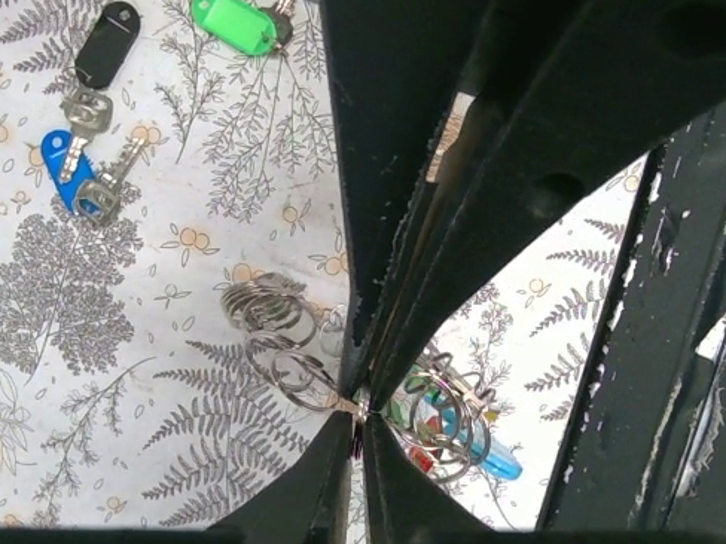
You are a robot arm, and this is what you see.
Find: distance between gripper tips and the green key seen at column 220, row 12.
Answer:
0.258 m
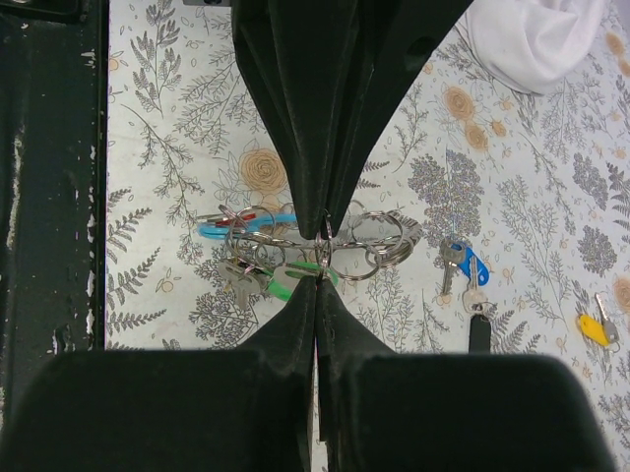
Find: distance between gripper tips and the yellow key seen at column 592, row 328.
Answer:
0.374 m
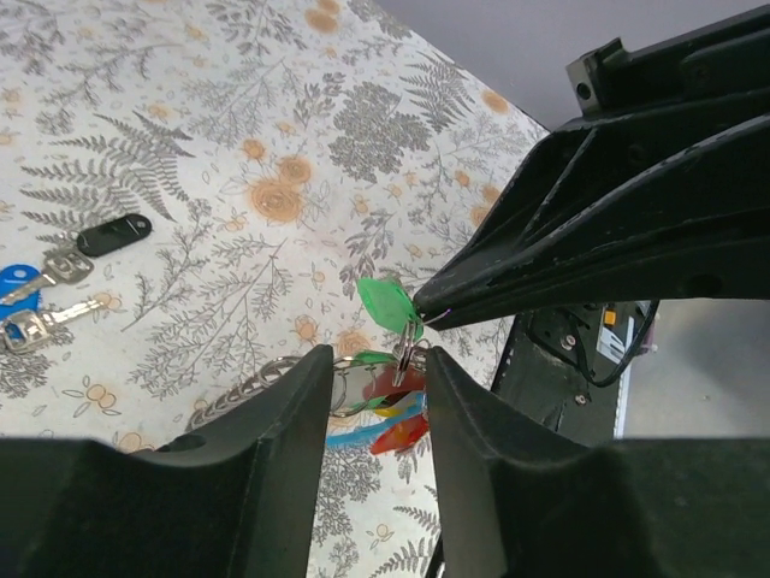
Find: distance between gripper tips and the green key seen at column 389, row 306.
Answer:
0.023 m
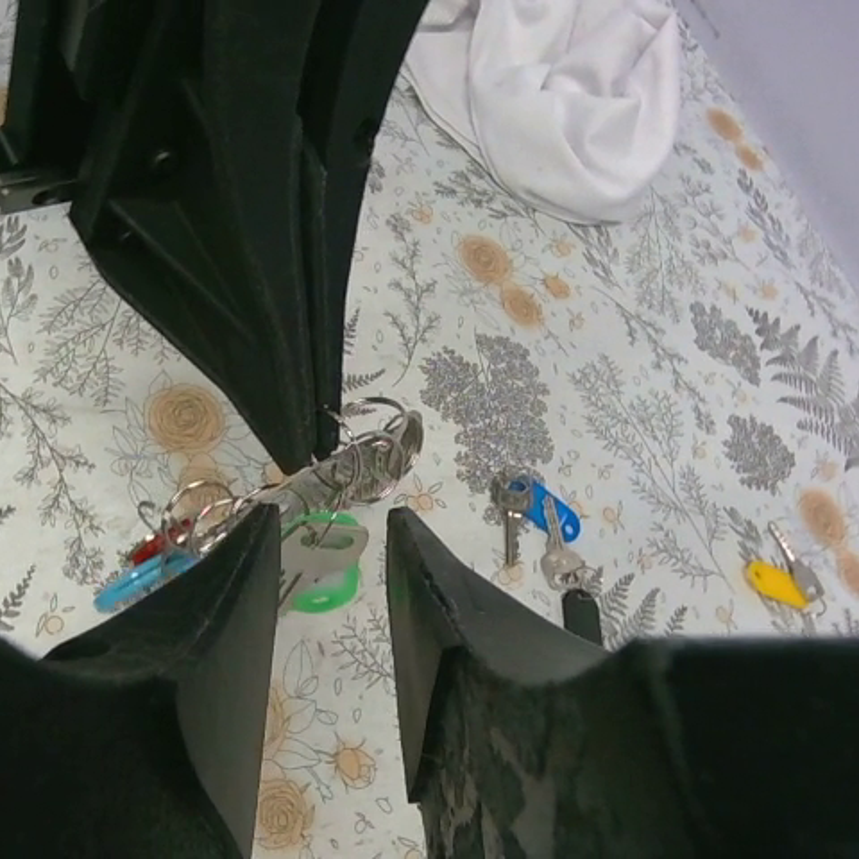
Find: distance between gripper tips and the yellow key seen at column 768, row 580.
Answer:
0.386 m
